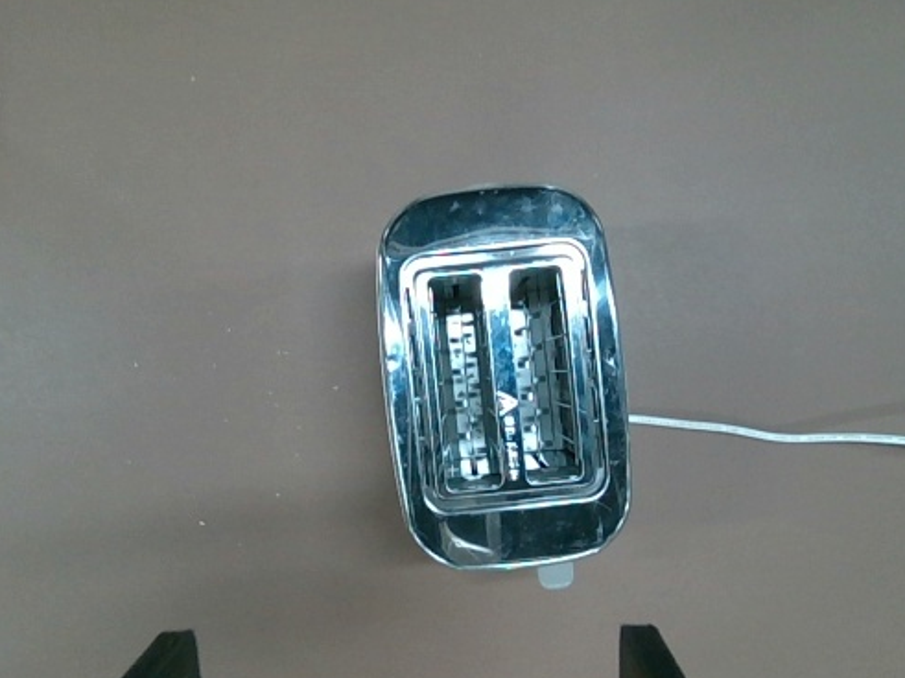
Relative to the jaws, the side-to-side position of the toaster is 1.8 inches right.
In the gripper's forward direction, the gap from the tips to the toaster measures 11.9 inches.
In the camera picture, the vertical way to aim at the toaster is up.
